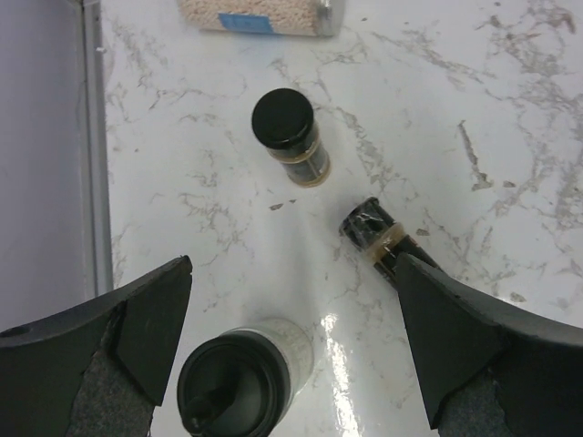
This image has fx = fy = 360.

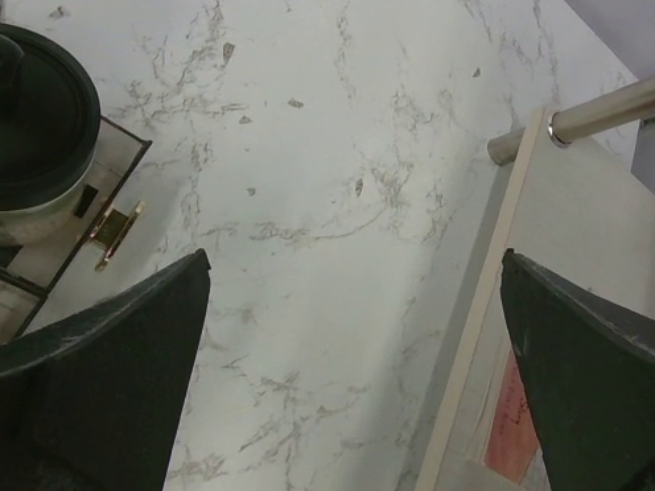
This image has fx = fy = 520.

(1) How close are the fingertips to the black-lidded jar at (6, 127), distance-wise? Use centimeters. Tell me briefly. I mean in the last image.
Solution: Distance from the claw tips to the black-lidded jar at (6, 127) is estimated at 12 centimetres.
